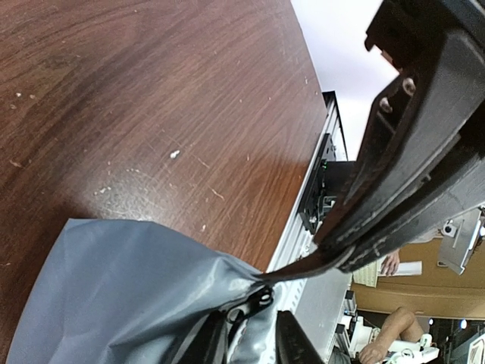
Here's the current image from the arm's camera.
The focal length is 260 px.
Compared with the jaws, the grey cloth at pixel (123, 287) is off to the left.
